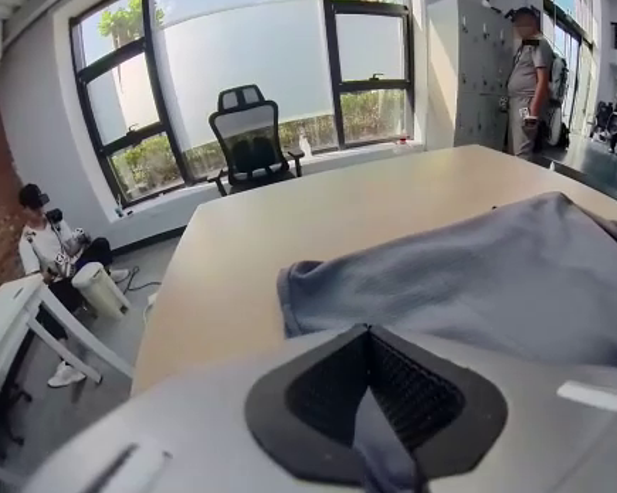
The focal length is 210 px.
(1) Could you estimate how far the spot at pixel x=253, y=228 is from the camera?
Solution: Maybe 41.9 centimeters.
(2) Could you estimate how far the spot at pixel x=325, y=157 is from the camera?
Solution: Maybe 204.2 centimeters.
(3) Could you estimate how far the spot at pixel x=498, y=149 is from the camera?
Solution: Maybe 162.6 centimeters.
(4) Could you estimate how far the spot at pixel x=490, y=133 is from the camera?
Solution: Maybe 150.9 centimeters.
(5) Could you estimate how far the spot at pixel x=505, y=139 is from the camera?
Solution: Maybe 157.8 centimeters.
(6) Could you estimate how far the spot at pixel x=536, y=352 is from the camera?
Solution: Maybe 11.7 centimeters.
